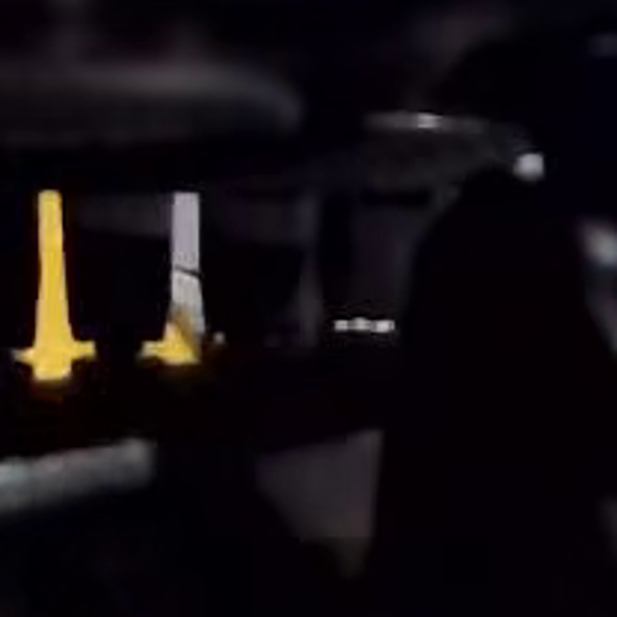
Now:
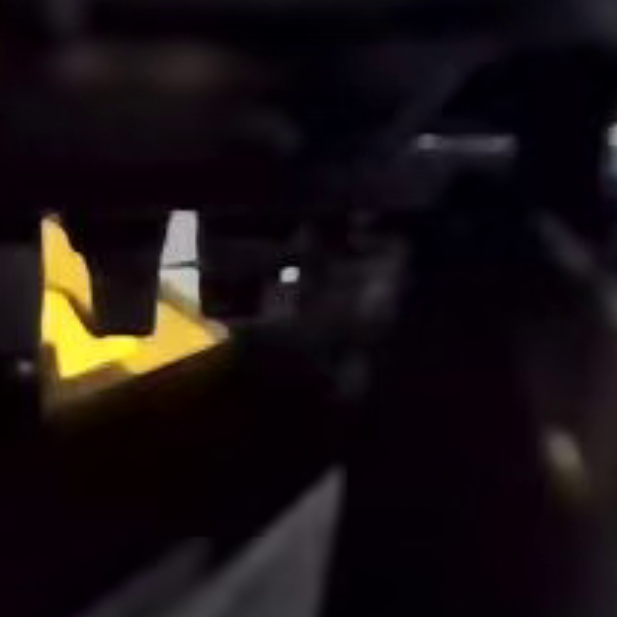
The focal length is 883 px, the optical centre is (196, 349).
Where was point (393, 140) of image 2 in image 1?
on the gripper
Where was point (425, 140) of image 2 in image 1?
on the gripper
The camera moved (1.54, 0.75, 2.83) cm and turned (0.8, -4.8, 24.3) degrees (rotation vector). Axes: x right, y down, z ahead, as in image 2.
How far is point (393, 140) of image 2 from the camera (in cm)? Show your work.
In image 1: it moves with the camera, so can't triangulate
Estimated depth ~ 6.6 cm
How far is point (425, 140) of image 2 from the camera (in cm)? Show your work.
In image 1: it moves with the camera, so can't triangulate
Estimated depth ~ 6.7 cm
